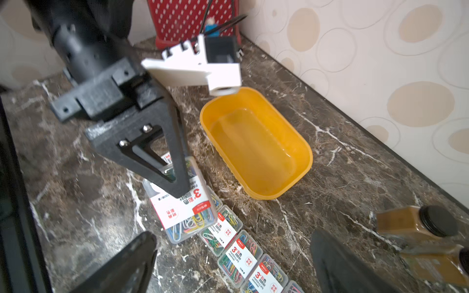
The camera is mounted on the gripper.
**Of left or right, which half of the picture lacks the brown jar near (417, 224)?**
Left.

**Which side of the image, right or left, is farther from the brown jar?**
Left.

